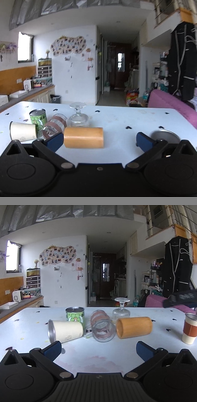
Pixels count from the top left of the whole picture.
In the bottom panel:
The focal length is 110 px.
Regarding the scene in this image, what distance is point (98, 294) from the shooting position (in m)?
4.522

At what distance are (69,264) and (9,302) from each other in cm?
149.1

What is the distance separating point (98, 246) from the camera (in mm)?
3276

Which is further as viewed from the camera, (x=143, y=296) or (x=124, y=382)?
(x=143, y=296)

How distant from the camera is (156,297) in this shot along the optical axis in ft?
3.766

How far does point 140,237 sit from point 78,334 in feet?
6.535

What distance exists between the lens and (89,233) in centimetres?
213.5

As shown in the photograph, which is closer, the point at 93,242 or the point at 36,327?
the point at 36,327

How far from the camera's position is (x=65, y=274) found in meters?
2.416

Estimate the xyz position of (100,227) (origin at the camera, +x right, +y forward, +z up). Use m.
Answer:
(0.042, 1.801, 1.448)

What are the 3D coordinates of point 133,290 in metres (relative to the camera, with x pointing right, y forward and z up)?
(0.796, 2.469, 0.300)

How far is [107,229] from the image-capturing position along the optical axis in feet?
6.213

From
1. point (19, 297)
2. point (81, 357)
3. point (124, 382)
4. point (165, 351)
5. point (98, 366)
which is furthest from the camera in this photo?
point (19, 297)

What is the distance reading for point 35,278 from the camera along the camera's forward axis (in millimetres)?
2251

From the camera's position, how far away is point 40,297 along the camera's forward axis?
2325 mm

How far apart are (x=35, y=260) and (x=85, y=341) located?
265.1 cm

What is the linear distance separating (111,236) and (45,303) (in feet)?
7.317
